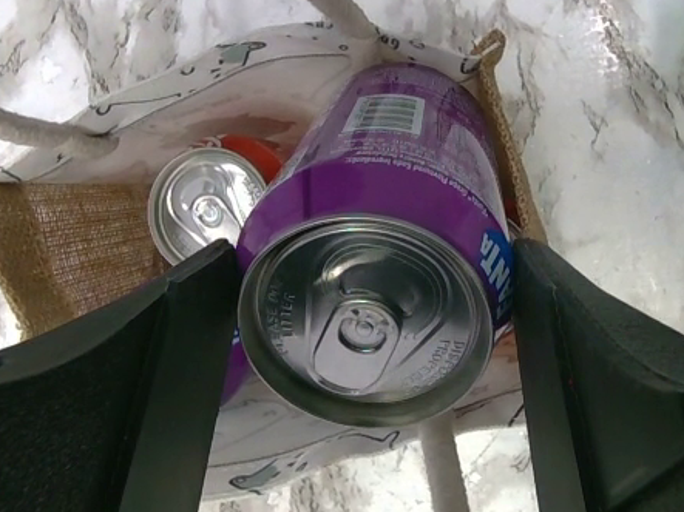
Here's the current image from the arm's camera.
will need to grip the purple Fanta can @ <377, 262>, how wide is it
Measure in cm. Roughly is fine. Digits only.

6

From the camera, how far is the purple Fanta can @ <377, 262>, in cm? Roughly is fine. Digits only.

13

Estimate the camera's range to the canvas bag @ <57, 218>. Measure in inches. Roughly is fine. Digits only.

10

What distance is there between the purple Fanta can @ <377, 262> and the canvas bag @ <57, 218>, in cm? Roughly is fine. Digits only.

20

